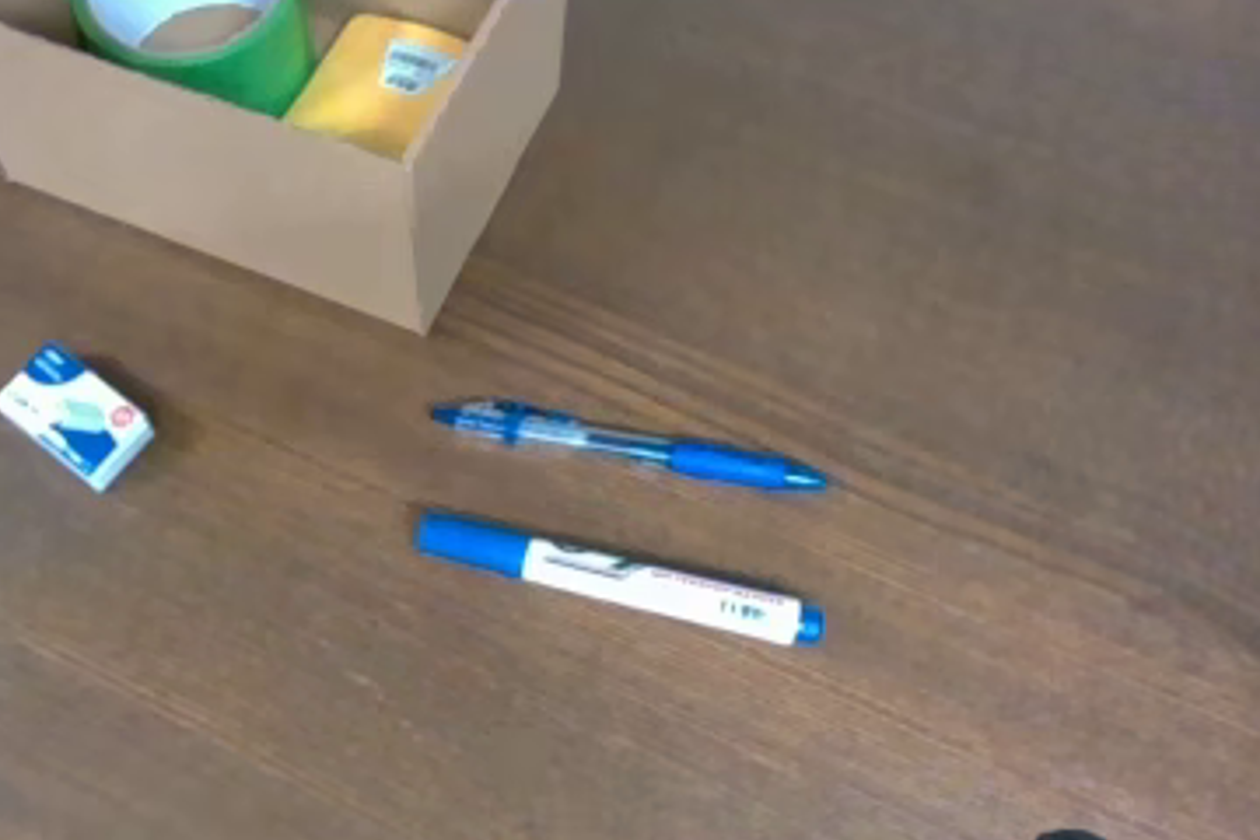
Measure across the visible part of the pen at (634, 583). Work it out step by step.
Actual size ≈ 14.0 cm
Opposite edges: (417, 530), (821, 630)
Size in the image = sqrt((821 - 417)^2 + (630 - 530)^2) = 416 px
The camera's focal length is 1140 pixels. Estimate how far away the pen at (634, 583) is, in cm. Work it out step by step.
Depth = focal length * actual size / size in the image = 1140 * 14.0 / 416 = 38.4 cm
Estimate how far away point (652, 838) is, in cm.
36.2
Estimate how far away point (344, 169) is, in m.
0.357
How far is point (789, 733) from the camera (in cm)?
37.5
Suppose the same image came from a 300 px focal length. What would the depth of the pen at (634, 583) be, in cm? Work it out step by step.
Depth = focal length * actual size / size in the image = 300 * 14.0 / 416 = 10.1 cm
